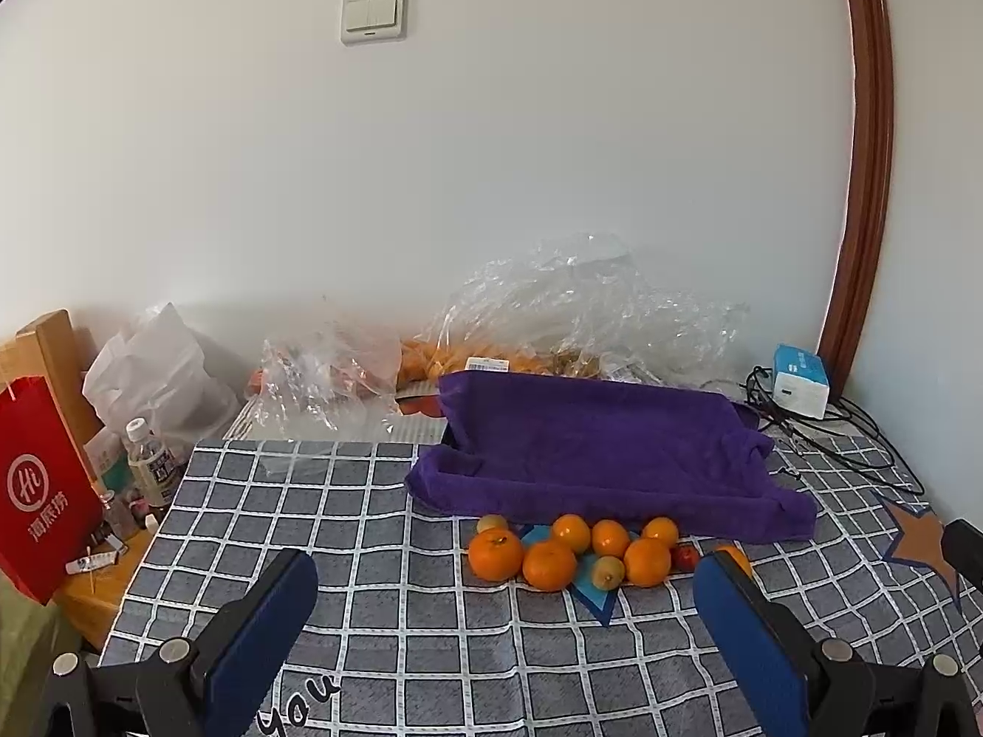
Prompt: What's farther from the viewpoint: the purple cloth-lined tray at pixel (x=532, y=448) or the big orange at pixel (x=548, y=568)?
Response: purple cloth-lined tray

